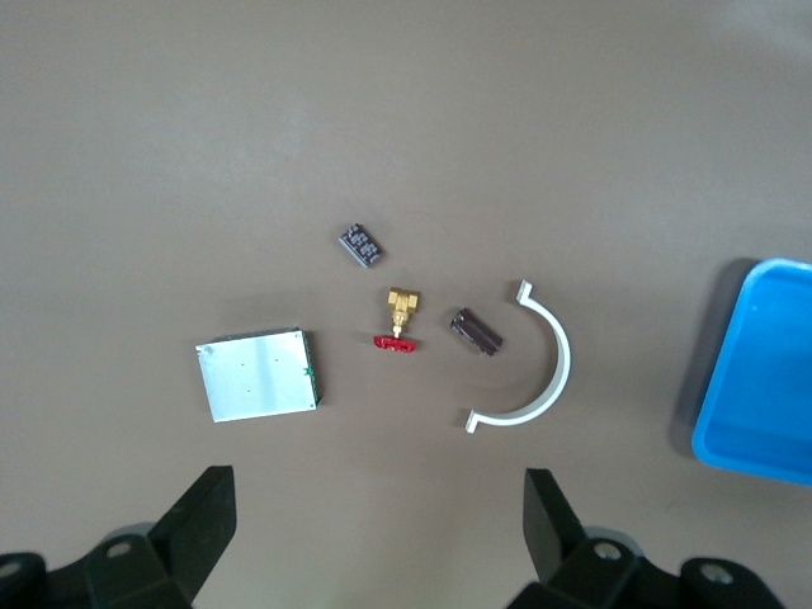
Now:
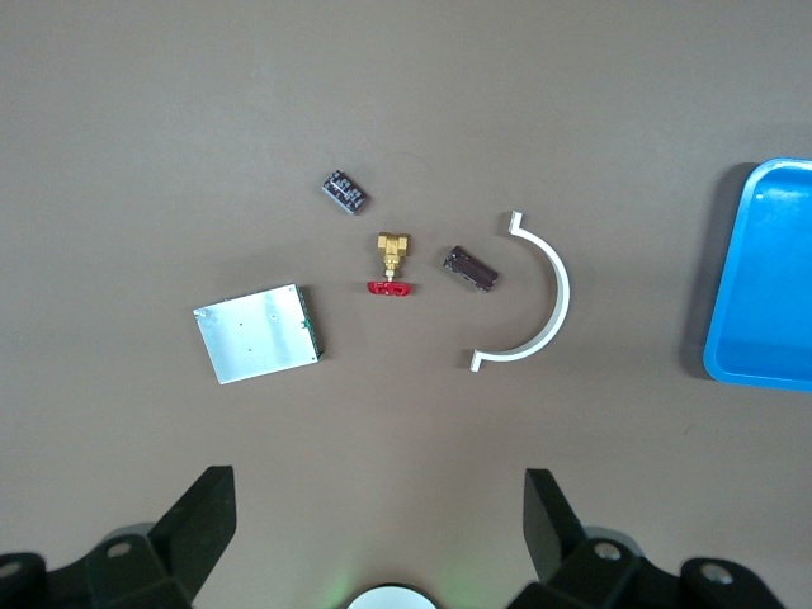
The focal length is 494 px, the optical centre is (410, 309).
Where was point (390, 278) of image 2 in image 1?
[397, 334]
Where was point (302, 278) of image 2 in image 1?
[309, 323]
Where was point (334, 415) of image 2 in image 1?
[325, 462]
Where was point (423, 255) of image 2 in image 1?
[431, 313]
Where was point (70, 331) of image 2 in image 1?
[64, 353]
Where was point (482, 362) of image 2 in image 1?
[478, 424]
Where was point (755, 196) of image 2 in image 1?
[754, 289]
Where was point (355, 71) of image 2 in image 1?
[384, 130]
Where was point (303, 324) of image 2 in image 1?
[306, 370]
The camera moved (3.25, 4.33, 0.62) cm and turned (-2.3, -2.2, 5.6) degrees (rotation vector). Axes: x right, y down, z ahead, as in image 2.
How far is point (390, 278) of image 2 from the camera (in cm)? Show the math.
Same point in image 1: (397, 334)
Lens distortion: small
Without the rotation = (397, 334) rotated by (2.3, 2.2, -5.6) degrees = (417, 314)
Shift in y = 314 - 278 = 36 px
Pixels from centre = 314 - 309 = 5 px
Depth = (focal length · move down - pixels from centre · move ahead) / shift = (494 · 4.33 - 5 · 0.62) / 36 = (2139.02 - 3.1) / 36 = 2135.92 / 36 = 59.3 cm
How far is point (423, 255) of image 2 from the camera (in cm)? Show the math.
Same point in image 1: (431, 313)
Lens distortion: small
Without the rotation = (431, 313) rotated by (2.3, 2.2, -5.6) degrees = (449, 290)
Shift in y = 290 - 255 = 35 px
Pixels from centre = 290 - 309 = -19 px
Depth = (focal length · move down - pixels from centre · move ahead) / shift = (494 · 4.33 - (-19) · 0.62) / 35 = (2139.02 - (-11.78)) / 35 = 2150.8 / 35 = 61.5 cm
